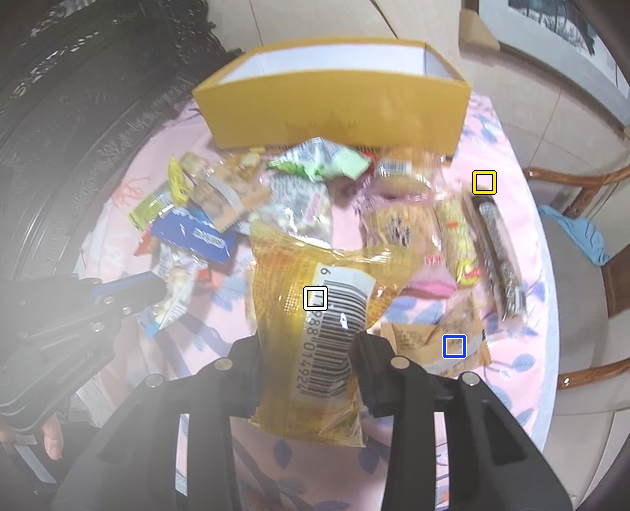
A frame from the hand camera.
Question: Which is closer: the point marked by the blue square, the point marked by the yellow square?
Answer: point marked by the blue square

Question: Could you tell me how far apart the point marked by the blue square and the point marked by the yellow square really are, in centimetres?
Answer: 22.2

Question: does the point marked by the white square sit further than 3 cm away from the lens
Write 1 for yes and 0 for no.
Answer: 1

